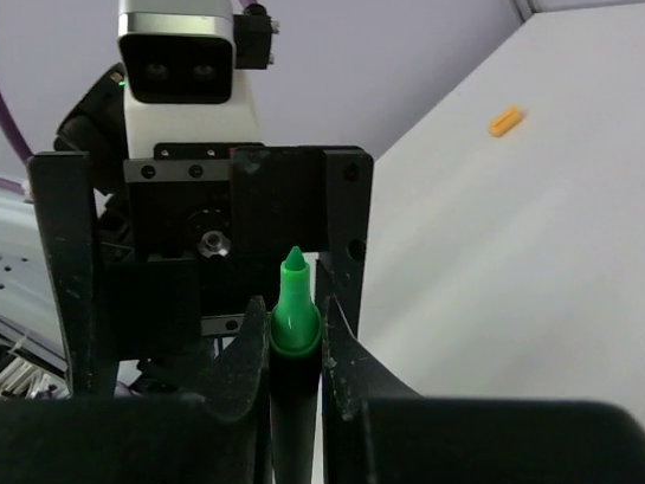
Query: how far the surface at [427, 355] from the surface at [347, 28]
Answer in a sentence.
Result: The distance from the surface at [427, 355] to the surface at [347, 28] is 0.544 m.
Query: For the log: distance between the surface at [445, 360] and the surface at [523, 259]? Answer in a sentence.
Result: The surface at [445, 360] and the surface at [523, 259] sit about 0.126 m from each other.
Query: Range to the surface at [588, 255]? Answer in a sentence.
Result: The camera is separated from the surface at [588, 255] by 0.417 m.
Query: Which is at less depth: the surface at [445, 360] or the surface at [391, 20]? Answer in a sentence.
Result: The surface at [445, 360] and the surface at [391, 20] differ in depth, and the closer of them is the surface at [445, 360].
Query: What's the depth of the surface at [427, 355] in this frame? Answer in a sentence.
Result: The range from the camera to the surface at [427, 355] is 0.451 m.
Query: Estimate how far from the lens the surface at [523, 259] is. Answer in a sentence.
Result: Seen from the camera, the surface at [523, 259] lies at a depth of 0.458 m.
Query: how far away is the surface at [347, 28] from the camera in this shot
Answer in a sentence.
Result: The range from the camera to the surface at [347, 28] is 0.746 m.
